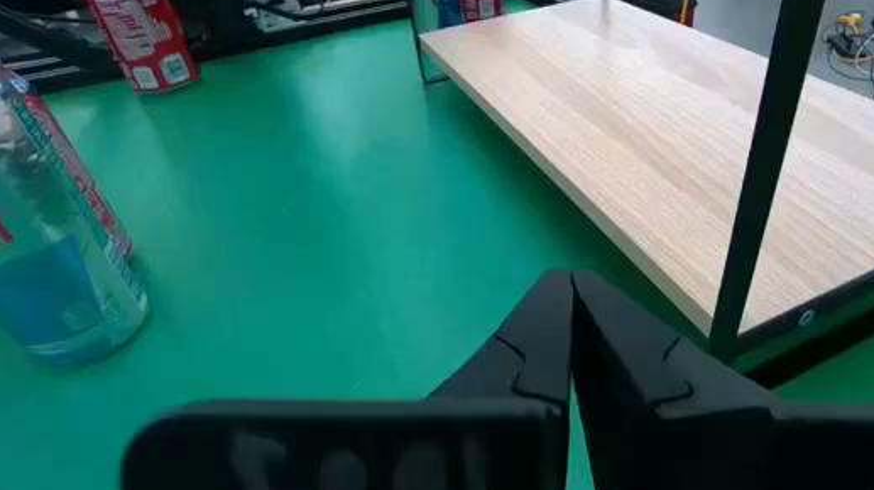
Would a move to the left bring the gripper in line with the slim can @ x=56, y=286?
Yes

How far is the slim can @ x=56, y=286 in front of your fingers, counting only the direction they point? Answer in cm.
11.7 centimetres

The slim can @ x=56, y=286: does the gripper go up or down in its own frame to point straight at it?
Down

